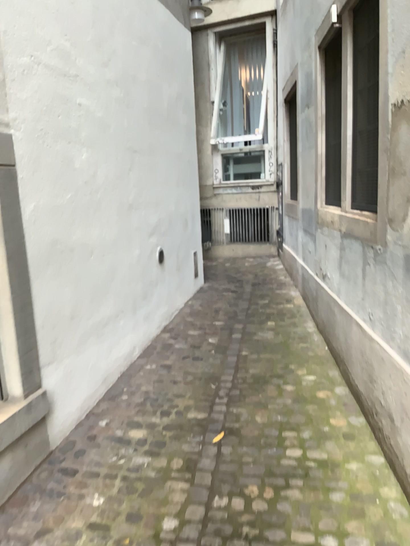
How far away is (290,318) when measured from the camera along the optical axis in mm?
4371

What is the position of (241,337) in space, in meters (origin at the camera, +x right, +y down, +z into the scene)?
(0.32, 0.61, 4.00)

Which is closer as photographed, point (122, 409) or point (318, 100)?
point (122, 409)

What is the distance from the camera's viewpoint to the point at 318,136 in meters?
3.90

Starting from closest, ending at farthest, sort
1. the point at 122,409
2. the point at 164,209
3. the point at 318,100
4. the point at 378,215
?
1. the point at 378,215
2. the point at 122,409
3. the point at 318,100
4. the point at 164,209

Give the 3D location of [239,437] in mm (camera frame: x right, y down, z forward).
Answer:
(196, 955, 2584)

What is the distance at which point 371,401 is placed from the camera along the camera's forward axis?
2459mm

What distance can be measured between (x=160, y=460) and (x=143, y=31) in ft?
11.0

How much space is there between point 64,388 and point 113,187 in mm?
1433

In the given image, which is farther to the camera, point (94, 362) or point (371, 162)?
point (94, 362)

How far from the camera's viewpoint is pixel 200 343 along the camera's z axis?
3910mm

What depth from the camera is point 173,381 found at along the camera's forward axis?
10.7 ft

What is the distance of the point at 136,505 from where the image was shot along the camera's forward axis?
212cm

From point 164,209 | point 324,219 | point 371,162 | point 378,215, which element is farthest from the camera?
point 164,209

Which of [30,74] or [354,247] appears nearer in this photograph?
[30,74]

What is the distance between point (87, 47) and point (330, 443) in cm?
280

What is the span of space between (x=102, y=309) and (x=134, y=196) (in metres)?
1.02

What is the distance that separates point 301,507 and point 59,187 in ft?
6.77

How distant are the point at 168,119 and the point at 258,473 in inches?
135

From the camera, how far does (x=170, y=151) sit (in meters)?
4.64

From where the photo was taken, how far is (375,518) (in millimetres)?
1976

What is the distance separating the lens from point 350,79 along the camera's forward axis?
2914mm

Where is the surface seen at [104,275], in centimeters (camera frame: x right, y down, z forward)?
(-69, 6, 319)
